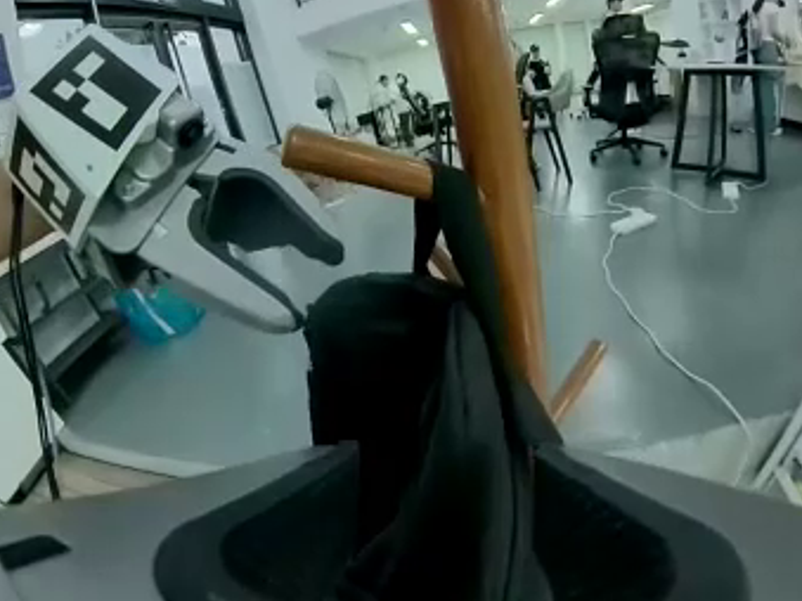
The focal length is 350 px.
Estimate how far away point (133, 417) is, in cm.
122.1
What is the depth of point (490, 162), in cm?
16.3
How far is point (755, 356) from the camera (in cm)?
84.3
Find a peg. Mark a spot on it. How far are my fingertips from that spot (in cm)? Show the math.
Where the fingertips would meet: at (419, 438), depth ≈ 10.7 cm
Peg: at (363, 166), depth ≈ 14.0 cm
Ahead = object depth - fingertip depth = 14.0 - 10.7 = 3.3 cm
Right of the fingertips ≈ -2.5 cm
Down from the fingertips ≈ -9.6 cm
Total distance = √(ahead² + right² + down²) = √(3.3² + (-2.5)² + (-9.6)²) = 10.5 cm
